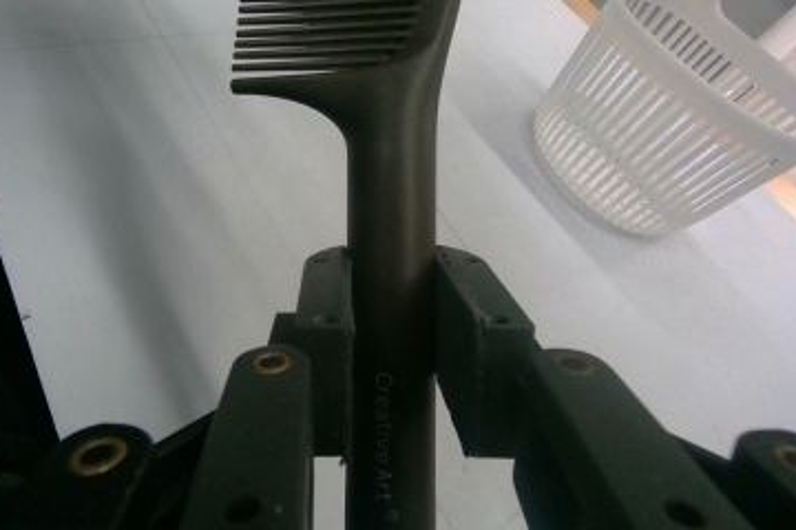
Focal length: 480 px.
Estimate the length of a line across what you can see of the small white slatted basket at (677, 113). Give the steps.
True span ≈ 13.0 cm
Edge pixels: (597, 214), (746, 37)
Apparent span = √((746 − 597)² + (214 − 37)²) = 231 px
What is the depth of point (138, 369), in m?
0.180
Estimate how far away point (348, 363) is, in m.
0.075
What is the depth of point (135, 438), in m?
0.060
